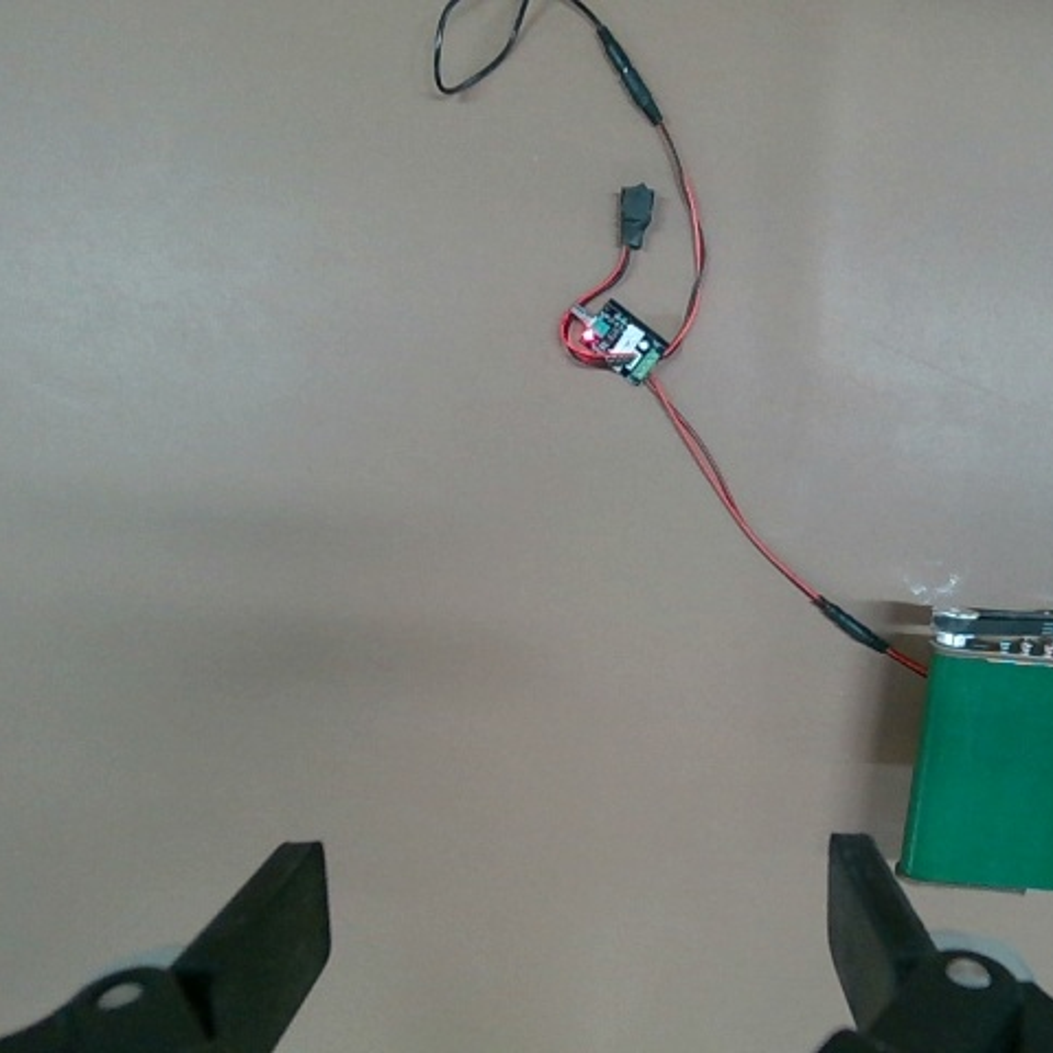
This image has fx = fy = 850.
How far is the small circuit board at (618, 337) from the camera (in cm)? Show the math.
True size ≈ 4.8 cm
Endpoints: (596, 318), (653, 366)
Apparent size = sqrt((653 - 596)^2 + (366 - 318)^2) = 75 px
Distance = focal length * true size / apparent size = 850 * 4.8 / 75 = 54.4 cm
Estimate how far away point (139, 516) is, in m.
0.571
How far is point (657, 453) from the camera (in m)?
0.572
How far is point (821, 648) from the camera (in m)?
0.593
